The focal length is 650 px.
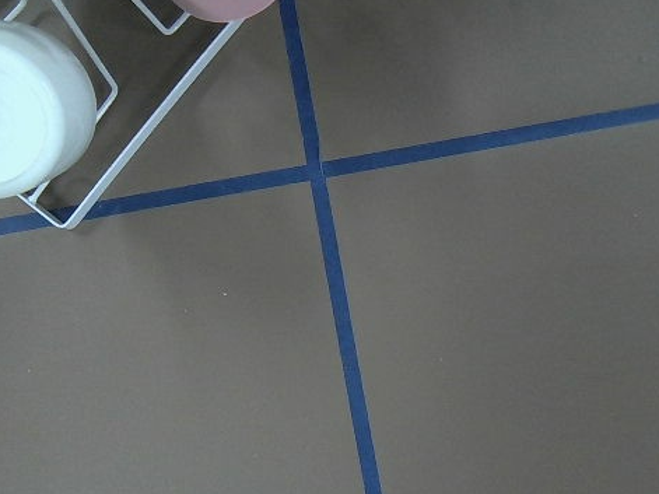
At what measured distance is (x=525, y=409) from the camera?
1.308 ft

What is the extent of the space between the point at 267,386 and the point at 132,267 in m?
0.110

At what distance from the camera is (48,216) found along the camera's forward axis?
37.8 centimetres

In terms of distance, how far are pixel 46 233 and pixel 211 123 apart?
120 millimetres

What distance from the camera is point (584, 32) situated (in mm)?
405

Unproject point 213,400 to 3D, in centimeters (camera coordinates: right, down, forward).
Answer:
(-7.1, 9.4, 39.2)

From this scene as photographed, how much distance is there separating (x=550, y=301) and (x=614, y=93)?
13.2 centimetres

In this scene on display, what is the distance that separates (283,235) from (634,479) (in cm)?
26.3

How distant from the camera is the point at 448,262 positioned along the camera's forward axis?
0.399 m

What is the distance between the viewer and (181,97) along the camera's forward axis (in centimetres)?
39.6

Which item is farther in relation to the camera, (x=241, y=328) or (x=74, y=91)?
(x=241, y=328)

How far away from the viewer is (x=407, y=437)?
39.6cm

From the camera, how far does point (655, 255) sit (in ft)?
1.323

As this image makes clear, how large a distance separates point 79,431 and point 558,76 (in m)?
0.363

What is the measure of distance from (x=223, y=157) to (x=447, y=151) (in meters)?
0.136

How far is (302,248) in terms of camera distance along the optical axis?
1.301 feet

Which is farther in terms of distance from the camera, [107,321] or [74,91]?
[107,321]

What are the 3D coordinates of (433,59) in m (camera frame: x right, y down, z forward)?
(0.062, -0.113, 0.401)

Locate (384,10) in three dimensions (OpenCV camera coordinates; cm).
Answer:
(3.3, -14.2, 40.1)

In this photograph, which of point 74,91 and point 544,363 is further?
point 544,363

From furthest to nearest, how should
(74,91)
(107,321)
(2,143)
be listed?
(107,321) > (74,91) > (2,143)

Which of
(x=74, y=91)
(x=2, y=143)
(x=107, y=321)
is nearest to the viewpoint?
(x=2, y=143)

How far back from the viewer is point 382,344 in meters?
0.397
